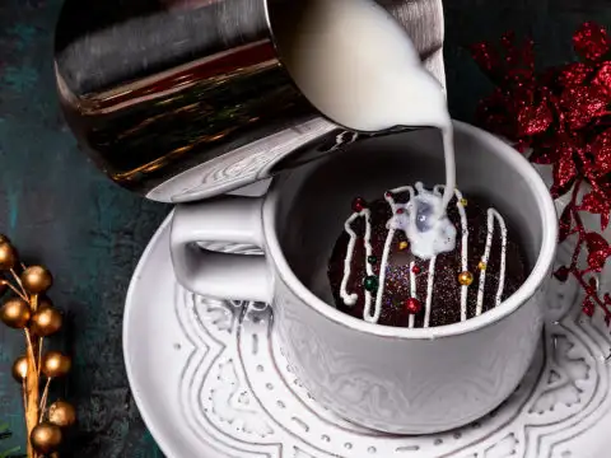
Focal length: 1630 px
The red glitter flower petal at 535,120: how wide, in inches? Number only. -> 0.6
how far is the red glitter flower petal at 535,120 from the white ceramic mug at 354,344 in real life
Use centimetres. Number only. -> 13.3
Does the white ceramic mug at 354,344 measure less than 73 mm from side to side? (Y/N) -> N.
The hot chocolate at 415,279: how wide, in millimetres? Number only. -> 68
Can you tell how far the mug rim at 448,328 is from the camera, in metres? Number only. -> 0.512
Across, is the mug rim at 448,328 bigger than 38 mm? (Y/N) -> Y.
